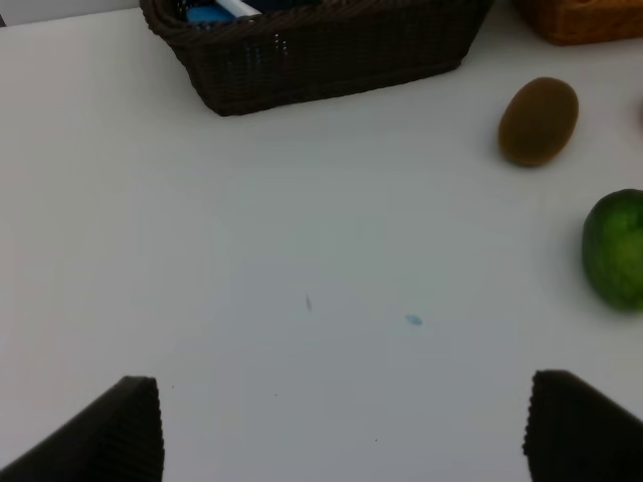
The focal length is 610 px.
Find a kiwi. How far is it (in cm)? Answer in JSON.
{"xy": [540, 121], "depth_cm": 46.4}
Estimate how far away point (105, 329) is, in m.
0.397
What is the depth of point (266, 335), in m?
0.397
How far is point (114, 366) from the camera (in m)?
0.382
